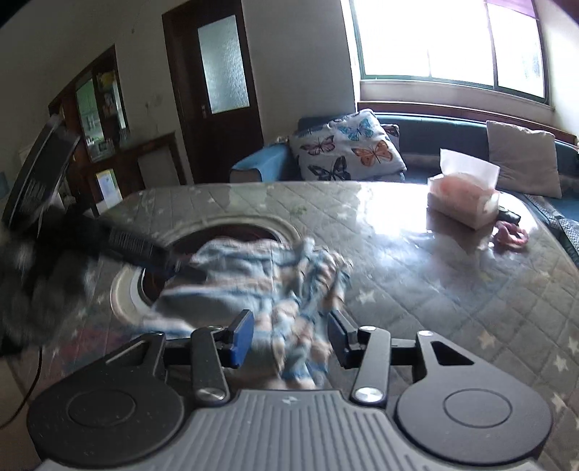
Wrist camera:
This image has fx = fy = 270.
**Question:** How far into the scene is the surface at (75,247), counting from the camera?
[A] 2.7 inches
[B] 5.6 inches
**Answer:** [B]

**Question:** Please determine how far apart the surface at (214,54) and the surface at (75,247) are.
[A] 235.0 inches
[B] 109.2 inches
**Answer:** [B]

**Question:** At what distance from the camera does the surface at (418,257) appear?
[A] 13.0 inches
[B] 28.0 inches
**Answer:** [A]

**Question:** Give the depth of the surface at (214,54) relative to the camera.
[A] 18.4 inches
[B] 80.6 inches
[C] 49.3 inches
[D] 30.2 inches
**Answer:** [B]

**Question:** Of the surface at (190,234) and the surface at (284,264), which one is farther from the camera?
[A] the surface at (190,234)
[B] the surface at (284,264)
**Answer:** [A]

